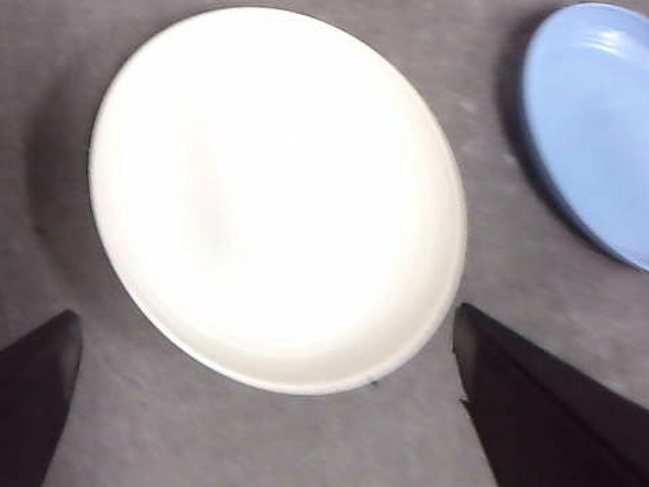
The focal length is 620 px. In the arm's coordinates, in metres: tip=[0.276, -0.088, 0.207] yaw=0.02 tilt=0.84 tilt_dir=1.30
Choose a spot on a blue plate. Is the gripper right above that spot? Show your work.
Blue plate: at (616, 136)
Where the gripper would land: (148, 406)
Offset right in the image ≈ 0.320 m
Offset up in the image ≈ 0.189 m
Image right, in the arm's axes = (cos(yaw), sin(yaw)) = (cos(0.02), sin(0.02)) = (1.000, 0.020)
Image up, in the arm's axes = (-sin(yaw), cos(yaw)) = (-0.020, 1.000)
Move = offset right * image right + offset up * image up = 0.320 * (1.000, 0.020) + 0.189 * (-0.020, 1.000) = (0.316, 0.195) m
Goal = tip + move = (0.276, -0.088) + (0.316, 0.195) = (0.592, 0.107) m
Distance to move = sqrt(0.316^2 + 0.195^2) = 0.371 m
Lined up (within 0.02 m)? 0.371 >= 0.02, so no
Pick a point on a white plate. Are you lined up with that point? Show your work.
White plate: at (276, 196)
Where the gripper would land: (148, 406)
Offset right in the image ≈ 0.062 m
Offset up in the image ≈ 0.110 m
Image right, in the arm's axes = (cos(yaw), sin(yaw)) = (cos(0.02), sin(0.02)) = (1.000, 0.020)
Image up, in the arm's axes = (-sin(yaw), cos(yaw)) = (-0.020, 1.000)
Move = offset right * image right + offset up * image up = 0.062 * (1.000, 0.020) + 0.110 * (-0.020, 1.000) = (0.060, 0.111) m
Goal = tip + move = (0.276, -0.088) + (0.060, 0.111) = (0.336, 0.023) m
Distance to move = sqrt(0.060^2 + 0.111^2) = 0.126 m
Lined up (within 0.02 m)? 0.126 >= 0.02, so no
